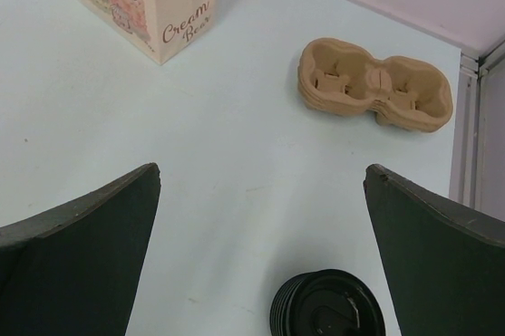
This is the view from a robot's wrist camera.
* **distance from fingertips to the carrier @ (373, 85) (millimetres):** 354
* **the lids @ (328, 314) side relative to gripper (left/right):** right
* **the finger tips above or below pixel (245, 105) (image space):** below
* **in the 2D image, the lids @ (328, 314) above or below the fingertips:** below
